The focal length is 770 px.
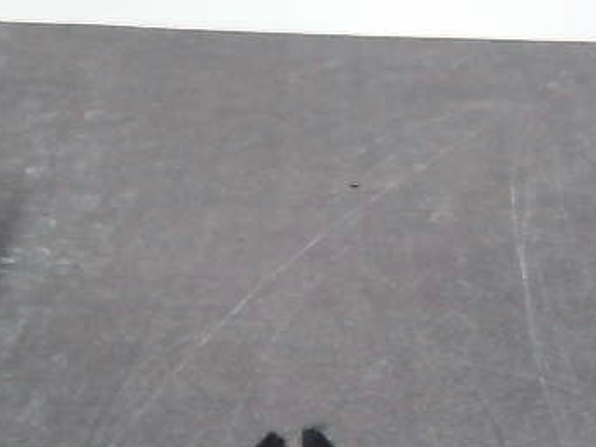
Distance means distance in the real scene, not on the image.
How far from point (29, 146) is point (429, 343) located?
0.28 m

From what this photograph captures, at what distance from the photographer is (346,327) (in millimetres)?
336

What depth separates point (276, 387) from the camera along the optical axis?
0.985 feet

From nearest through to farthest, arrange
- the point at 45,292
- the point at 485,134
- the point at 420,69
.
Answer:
the point at 45,292 < the point at 485,134 < the point at 420,69

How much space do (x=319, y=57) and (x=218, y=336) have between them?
377 mm

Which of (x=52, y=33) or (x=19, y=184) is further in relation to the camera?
(x=52, y=33)

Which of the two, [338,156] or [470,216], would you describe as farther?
[338,156]

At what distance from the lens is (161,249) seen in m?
0.38

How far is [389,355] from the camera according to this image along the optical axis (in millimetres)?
321

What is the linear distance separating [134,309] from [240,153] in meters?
0.17

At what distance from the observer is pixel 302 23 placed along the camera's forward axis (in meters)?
0.69

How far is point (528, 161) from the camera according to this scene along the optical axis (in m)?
0.49

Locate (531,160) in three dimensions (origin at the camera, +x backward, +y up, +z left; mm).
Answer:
(-496, 40, -148)

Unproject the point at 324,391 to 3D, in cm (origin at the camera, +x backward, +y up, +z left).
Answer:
(-30.0, -6.6, -1.0)

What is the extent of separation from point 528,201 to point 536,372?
0.507 feet

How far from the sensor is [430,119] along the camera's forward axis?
547 mm

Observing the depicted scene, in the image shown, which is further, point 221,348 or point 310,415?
point 221,348

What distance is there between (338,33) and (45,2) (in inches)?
9.98

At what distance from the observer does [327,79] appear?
23.84 inches

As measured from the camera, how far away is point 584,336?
34.0cm

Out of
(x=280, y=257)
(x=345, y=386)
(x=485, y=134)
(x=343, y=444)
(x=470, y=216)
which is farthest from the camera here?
(x=485, y=134)

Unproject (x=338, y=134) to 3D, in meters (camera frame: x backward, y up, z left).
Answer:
(-0.514, 0.059, -0.027)

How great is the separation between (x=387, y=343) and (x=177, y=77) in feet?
1.08
